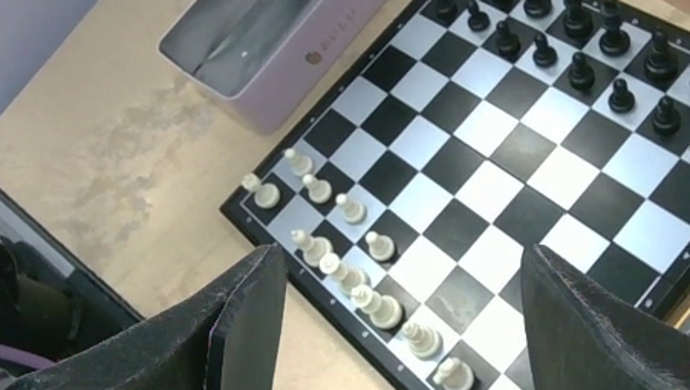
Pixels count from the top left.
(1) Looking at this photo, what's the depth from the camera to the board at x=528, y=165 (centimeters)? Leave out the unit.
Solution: 40.0
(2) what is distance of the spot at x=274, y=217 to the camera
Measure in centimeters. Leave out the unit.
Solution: 46.4
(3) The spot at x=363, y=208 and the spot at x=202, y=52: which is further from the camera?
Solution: spot at x=202, y=52
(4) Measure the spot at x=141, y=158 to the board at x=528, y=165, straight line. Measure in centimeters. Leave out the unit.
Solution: 32.9
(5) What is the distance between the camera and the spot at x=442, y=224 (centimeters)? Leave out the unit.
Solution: 40.8
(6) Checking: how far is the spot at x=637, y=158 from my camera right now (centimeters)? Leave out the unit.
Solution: 37.3
